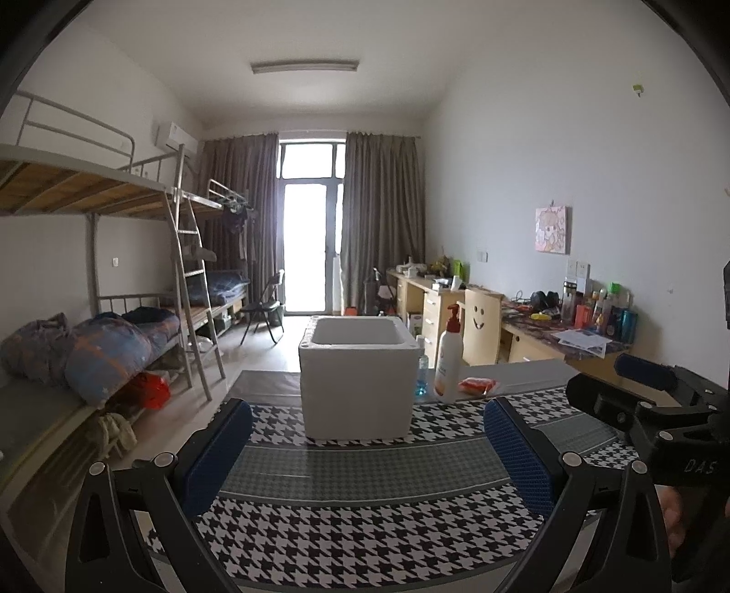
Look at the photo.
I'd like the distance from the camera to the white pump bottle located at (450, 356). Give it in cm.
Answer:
51.7 cm from the camera.
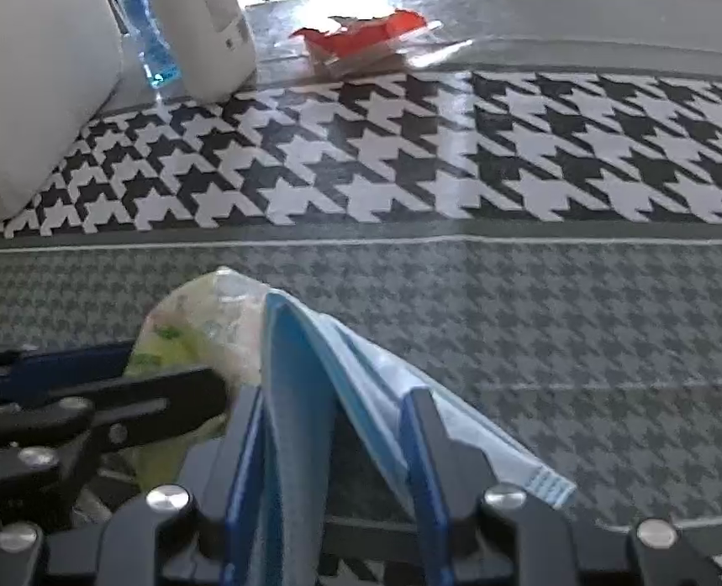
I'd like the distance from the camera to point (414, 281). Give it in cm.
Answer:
18.3 cm from the camera.
